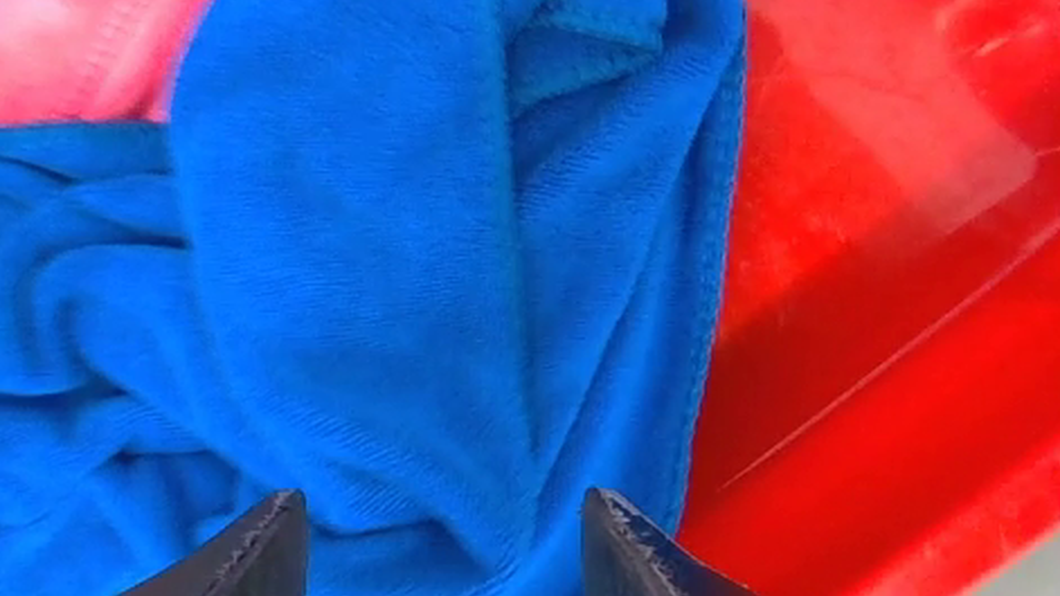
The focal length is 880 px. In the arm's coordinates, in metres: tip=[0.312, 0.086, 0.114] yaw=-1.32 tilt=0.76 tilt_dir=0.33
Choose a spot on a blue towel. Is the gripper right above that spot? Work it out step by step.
Blue towel: at (401, 275)
Going straight down, the gripper lands at: (450, 483)
Offset right in the image ~ -0.011 m
Offset up in the image ~ 0.041 m
Image right, in the arm's axes = (cos(yaw), sin(yaw)) = (cos(-1.32), sin(-1.32)) = (0.248, -0.969)
Image up, in the arm's axes = (-sin(yaw), cos(yaw)) = (0.969, 0.248)
Move = offset right * image right + offset up * image up = -0.011 * (0.248, -0.969) + 0.041 * (0.969, 0.248) = (0.037, 0.021) m
Target = tip + move = (0.312, 0.086) + (0.037, 0.021) = (0.349, 0.107) m
Length of the move = sqrt(0.037**2 + 0.021**2) = 0.043 m
Lined up (within 0.02 m)? 0.043 >= 0.02, so no
